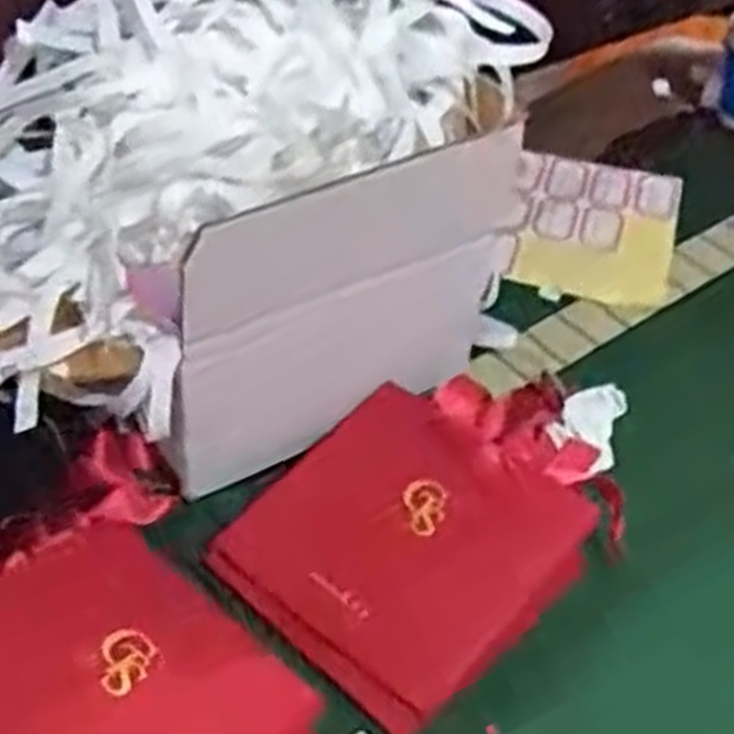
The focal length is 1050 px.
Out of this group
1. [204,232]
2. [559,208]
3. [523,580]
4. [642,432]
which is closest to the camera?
[204,232]

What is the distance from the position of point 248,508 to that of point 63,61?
0.237m

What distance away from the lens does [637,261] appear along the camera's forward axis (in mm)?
749

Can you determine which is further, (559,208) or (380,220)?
(559,208)

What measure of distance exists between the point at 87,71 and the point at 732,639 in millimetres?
423

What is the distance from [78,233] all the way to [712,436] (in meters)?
0.385

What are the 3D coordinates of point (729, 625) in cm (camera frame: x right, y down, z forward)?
(18.6, 13.3, 54.6)

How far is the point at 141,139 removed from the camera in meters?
0.457

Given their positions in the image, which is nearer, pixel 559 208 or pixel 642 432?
pixel 642 432

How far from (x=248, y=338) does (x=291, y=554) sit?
4.38 inches

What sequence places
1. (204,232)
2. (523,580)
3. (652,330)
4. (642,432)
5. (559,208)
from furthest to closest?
(559,208) → (652,330) → (642,432) → (523,580) → (204,232)

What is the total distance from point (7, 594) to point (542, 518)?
0.849 ft

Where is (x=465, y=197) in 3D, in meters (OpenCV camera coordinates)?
(0.048, -0.083, 0.525)

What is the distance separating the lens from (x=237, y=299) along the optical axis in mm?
490

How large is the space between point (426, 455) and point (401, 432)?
19mm

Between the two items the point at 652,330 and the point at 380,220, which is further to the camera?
the point at 652,330

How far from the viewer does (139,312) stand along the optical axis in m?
0.471

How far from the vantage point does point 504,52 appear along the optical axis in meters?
0.527

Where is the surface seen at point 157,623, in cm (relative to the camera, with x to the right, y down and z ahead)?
(-9.1, 11.1, 44.3)

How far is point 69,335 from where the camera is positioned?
442 mm

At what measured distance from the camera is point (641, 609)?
551 millimetres

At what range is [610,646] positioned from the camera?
548mm

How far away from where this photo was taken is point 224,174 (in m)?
0.464
